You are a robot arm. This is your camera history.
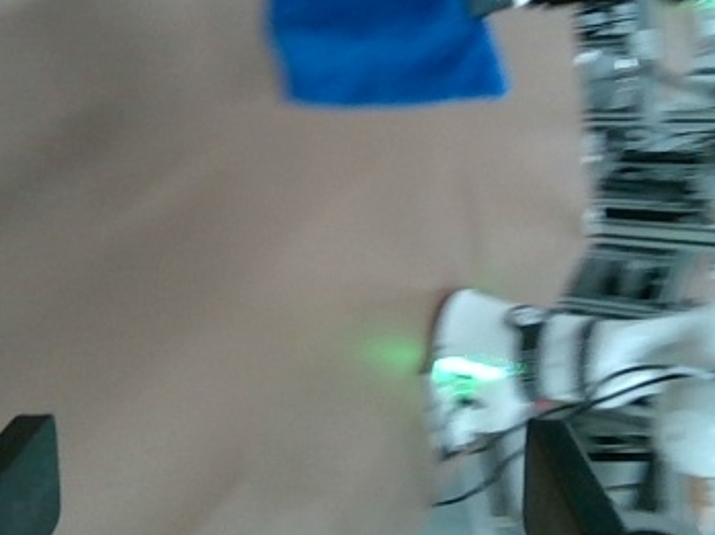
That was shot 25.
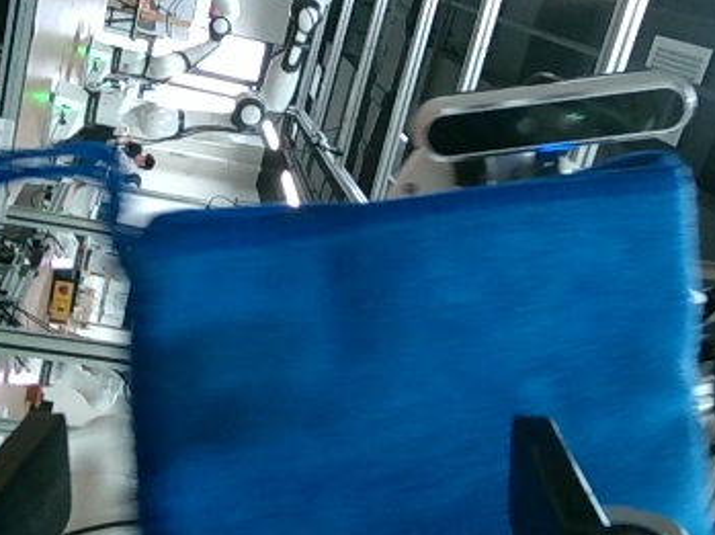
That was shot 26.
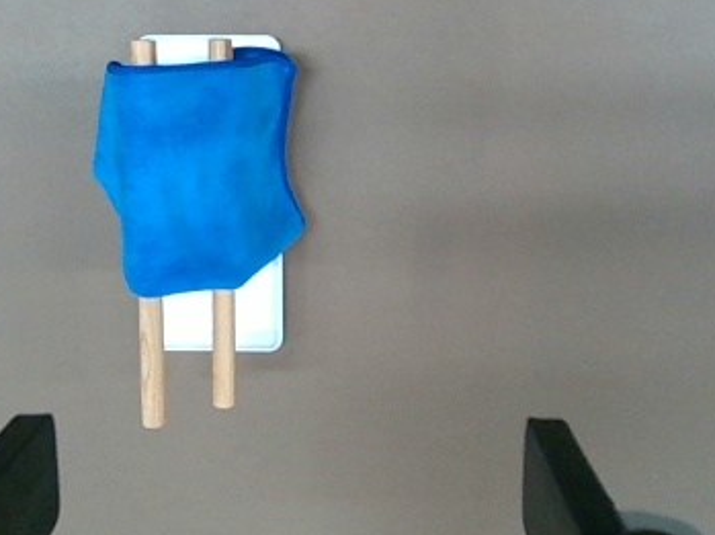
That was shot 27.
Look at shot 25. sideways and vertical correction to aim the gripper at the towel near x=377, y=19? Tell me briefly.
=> Correction is 0.033 m right and 0.124 m up.
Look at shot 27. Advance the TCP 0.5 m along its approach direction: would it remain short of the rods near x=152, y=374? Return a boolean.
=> False
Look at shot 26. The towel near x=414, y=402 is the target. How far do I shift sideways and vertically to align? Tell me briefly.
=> The offset is 0.025 m right and 0.015 m up.
